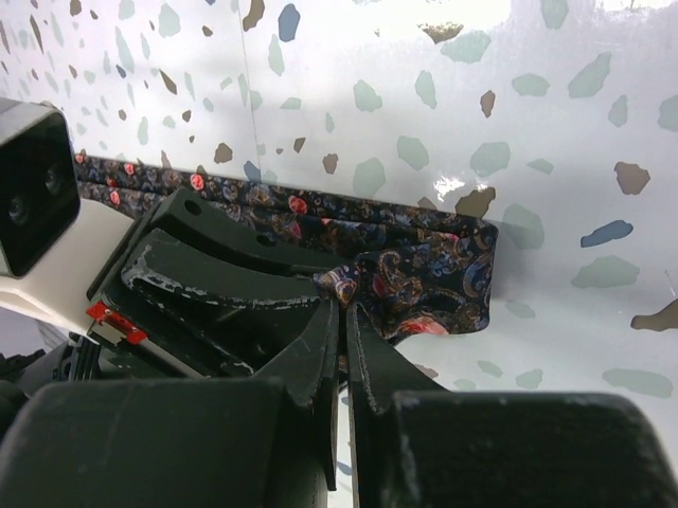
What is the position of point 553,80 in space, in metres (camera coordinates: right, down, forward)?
(0.065, -0.057, 0.130)

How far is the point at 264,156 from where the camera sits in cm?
22.4

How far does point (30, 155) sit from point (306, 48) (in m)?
0.114

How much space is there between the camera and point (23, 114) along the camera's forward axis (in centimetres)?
12.2

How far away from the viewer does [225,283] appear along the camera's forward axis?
0.149 metres

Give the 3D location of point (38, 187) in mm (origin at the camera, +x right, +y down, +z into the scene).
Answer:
(-96, -23, 128)

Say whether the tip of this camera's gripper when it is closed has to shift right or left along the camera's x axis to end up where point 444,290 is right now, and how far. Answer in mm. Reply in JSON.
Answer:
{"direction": "right", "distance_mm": 39}

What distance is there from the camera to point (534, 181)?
0.478 feet

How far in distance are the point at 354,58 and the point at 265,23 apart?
52 millimetres

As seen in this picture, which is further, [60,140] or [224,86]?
[224,86]

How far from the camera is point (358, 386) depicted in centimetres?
7.4

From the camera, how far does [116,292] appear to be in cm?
13.3

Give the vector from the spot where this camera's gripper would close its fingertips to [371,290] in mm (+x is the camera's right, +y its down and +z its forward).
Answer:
(10, -6, 10)

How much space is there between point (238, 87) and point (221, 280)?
118mm

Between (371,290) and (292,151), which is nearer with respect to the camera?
(371,290)

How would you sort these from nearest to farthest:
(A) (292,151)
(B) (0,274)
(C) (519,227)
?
(B) (0,274)
(C) (519,227)
(A) (292,151)

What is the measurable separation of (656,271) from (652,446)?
0.129m

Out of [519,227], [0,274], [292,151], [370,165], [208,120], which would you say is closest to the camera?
[0,274]

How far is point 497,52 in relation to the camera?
0.449ft

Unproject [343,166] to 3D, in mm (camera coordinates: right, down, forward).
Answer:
(-2, -44, 194)

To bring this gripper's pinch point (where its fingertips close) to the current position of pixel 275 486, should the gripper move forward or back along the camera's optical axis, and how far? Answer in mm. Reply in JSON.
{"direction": "back", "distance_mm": 109}

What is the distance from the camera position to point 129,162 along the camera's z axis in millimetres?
317

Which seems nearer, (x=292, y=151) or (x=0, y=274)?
(x=0, y=274)

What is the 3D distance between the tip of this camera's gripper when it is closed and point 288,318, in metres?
0.028

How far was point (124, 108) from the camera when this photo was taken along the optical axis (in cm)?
29.1

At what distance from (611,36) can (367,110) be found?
8.9 centimetres

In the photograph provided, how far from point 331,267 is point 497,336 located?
3.07 inches
